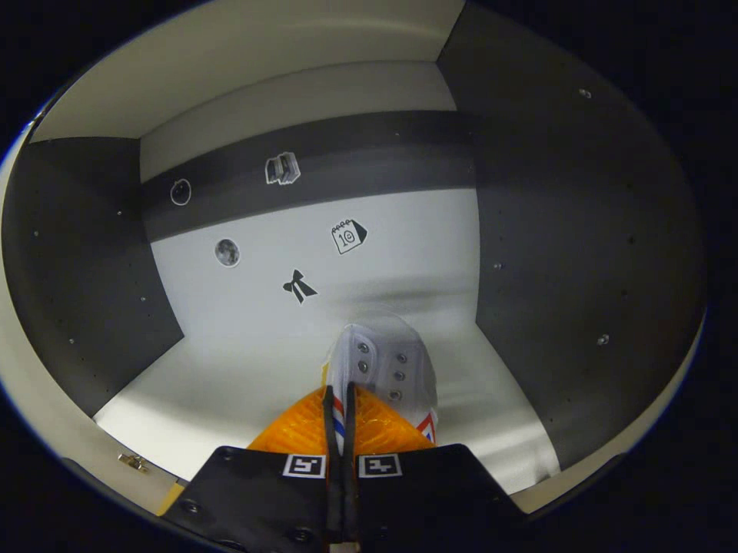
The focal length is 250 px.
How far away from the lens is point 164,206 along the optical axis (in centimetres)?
25.5

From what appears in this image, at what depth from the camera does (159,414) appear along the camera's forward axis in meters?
0.16

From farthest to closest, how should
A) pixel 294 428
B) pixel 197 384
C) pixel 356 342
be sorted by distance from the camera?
pixel 197 384 → pixel 356 342 → pixel 294 428

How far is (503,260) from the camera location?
0.23 m

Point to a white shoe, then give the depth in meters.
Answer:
[384,361], 0.156 meters

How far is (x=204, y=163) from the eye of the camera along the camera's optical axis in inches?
9.38

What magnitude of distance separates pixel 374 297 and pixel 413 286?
0.05 m

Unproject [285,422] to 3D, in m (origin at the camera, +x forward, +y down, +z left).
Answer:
(0.089, 0.076, 0.036)

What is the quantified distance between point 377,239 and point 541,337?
208 millimetres

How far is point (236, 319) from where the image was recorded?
1.046ft

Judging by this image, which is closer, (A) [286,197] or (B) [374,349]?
(B) [374,349]

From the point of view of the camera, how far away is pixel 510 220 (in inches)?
7.77

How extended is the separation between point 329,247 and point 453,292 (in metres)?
0.17

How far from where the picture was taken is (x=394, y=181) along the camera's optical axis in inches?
10.14

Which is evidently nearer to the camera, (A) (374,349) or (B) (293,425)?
(B) (293,425)

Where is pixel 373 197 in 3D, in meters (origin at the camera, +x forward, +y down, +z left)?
(0.264, -0.101, -0.007)

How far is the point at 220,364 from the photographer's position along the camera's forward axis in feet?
0.89

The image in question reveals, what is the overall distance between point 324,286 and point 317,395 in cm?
19.5
